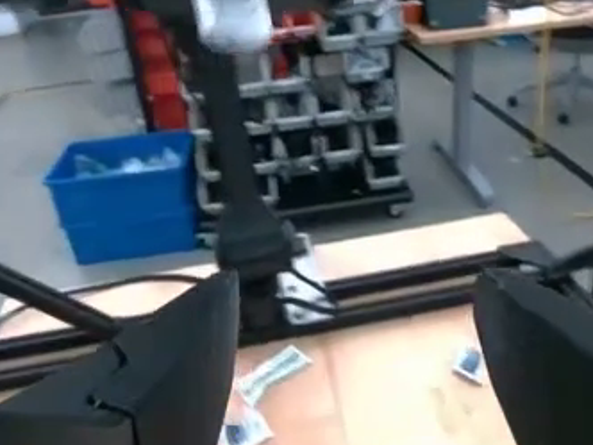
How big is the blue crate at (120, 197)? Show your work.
Actual span ≈ 56.2 cm
Edges: (49, 188), (191, 172)
Apparent span = √((191 - 49)² + (188 - 172)²) = 143 px
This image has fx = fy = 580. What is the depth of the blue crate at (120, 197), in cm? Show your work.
Distance from the camera = focal length × actual span / apparent span = 580 × 56.2 / 143 = 227.9 cm
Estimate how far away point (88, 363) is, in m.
0.068
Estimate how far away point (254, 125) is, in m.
2.367
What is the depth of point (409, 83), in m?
4.337
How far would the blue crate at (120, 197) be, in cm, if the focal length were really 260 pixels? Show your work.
Distance from the camera = focal length × actual span / apparent span = 260 × 56.2 / 143 = 102.2 cm
